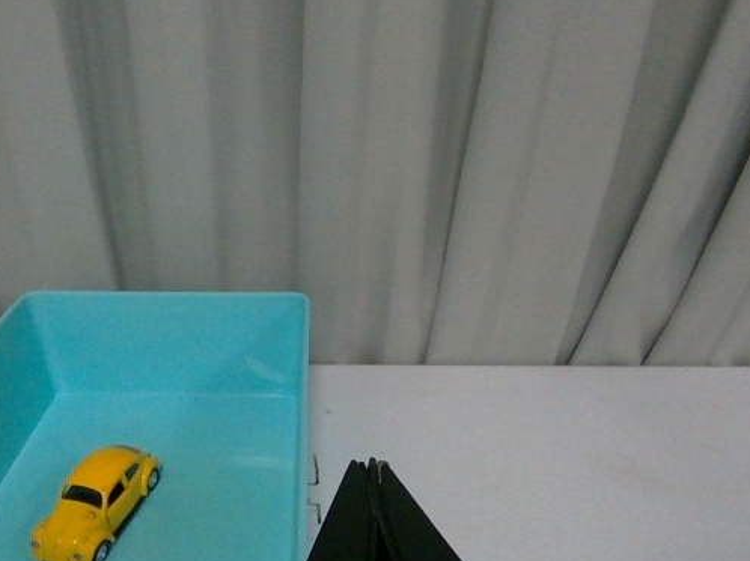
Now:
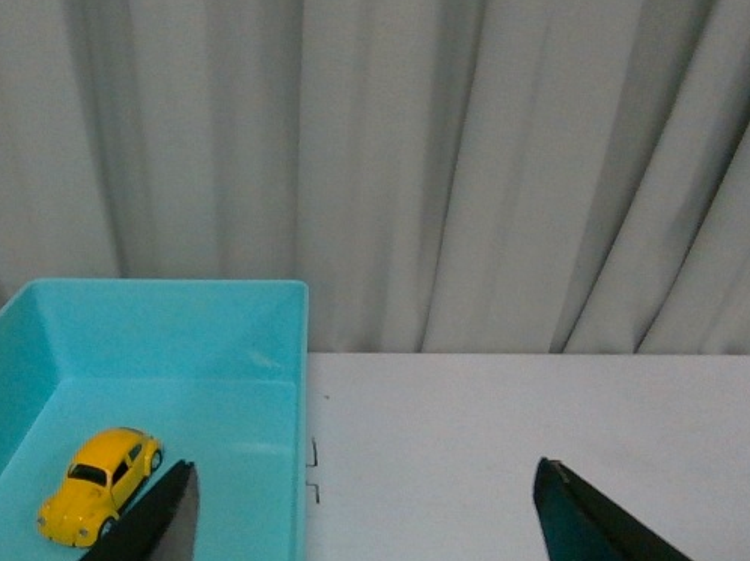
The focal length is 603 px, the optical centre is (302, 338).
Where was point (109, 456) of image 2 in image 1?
[104, 477]
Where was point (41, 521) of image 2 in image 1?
[34, 544]
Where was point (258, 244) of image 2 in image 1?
[258, 255]
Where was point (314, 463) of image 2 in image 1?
[315, 482]
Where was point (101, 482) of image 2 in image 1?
[96, 503]
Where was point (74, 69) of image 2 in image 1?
[70, 79]
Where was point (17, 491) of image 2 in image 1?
[10, 511]
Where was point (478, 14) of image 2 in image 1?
[483, 22]
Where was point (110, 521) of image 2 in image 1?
[106, 544]
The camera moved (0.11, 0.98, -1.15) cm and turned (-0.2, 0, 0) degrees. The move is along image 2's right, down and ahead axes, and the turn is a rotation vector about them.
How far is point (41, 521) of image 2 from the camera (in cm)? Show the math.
Match in image 1: (34, 544)
Lens distortion: small
Without the rotation = (34, 544) rotated by (0.2, 0, 0) degrees = (34, 542)
Disparity in y = 542 - 521 = 21 px
Pixels from centre = 542 - 338 = 204 px
Depth = (focal length × move down - pixels from centre × move ahead) / disparity = (603 × 0.98 - 204 × (-1.15)) / 21 = (590.94 - (-234.6)) / 21 = 825.54 / 21 = 39.3 cm
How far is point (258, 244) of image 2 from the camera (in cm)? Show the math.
Match in image 1: (258, 255)
Lens distortion: small
Without the rotation = (258, 255) rotated by (0.2, 0, 0) degrees = (258, 253)
Disparity in y = 253 - 244 = 9 px, too small to triangulate
Depth ≈ 55.0 cm
